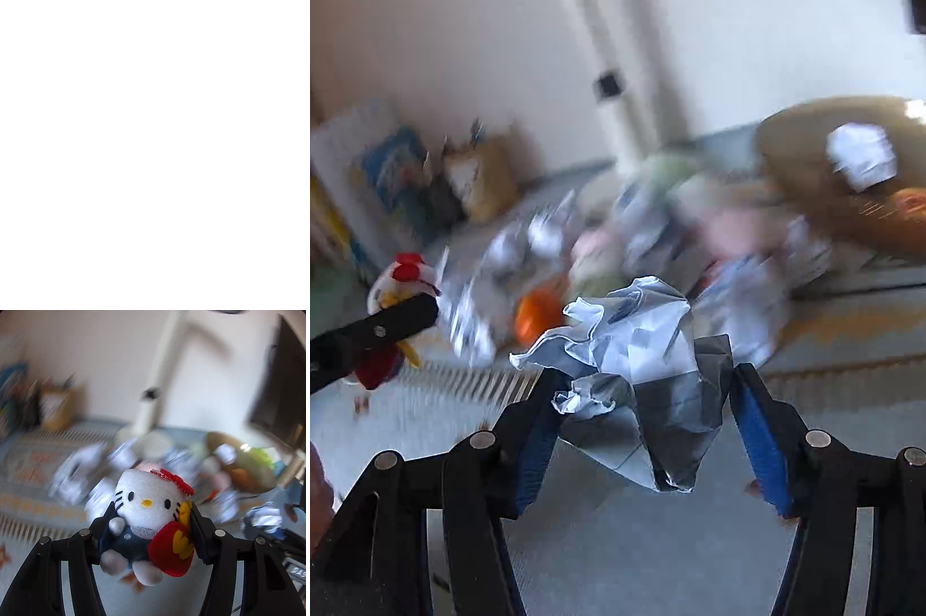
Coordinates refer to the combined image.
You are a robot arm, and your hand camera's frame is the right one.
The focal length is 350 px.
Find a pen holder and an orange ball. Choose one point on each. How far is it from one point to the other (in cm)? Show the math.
Pen holder: at (478, 175), depth ≈ 45.9 cm
Orange ball: at (537, 314), depth ≈ 24.6 cm
Gap across the image ≈ 24.6 cm
Depth gap = 45.9 - 24.6 = 21.3 cm
Straight-line distance = √(gap across the image² + depth gap²) = √(24.6² + 21.3²) = 32.5 cm
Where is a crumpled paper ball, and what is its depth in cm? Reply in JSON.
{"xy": [642, 367], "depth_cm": 9.7}
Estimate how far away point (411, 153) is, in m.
0.503
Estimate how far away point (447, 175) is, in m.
0.463
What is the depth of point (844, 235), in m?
0.209
